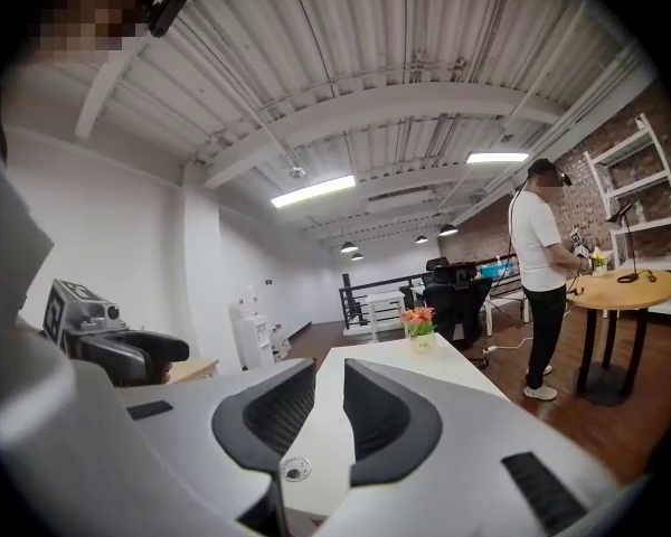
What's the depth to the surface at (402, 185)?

around 295.1 cm

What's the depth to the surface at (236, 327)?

around 206.3 cm

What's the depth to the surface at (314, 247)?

around 543.8 cm

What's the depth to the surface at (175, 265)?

around 141.3 cm

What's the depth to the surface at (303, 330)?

around 403.9 cm

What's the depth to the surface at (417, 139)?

around 205.5 cm

